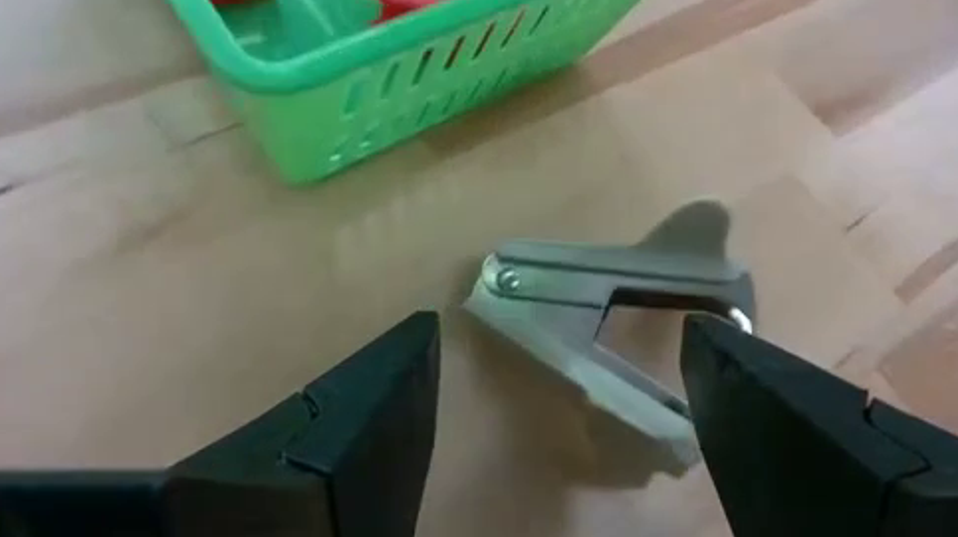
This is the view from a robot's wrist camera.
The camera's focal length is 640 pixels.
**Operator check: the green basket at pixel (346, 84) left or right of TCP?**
left

